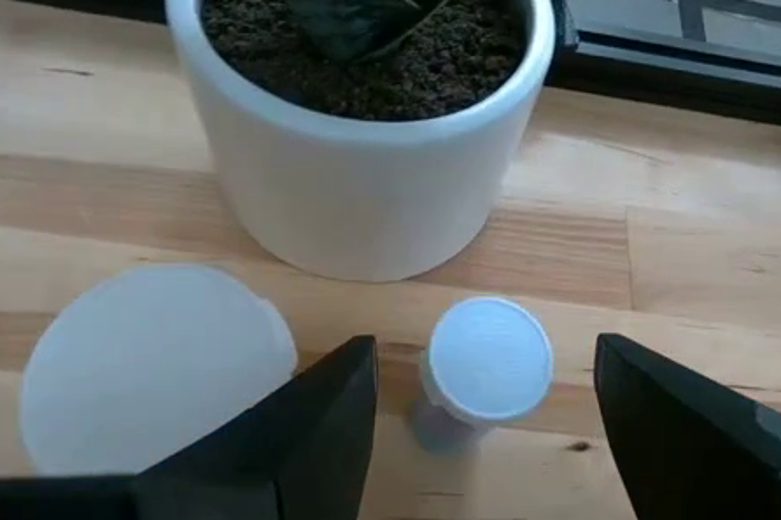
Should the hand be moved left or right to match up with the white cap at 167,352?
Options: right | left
left

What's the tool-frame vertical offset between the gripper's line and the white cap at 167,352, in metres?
up 0.005 m

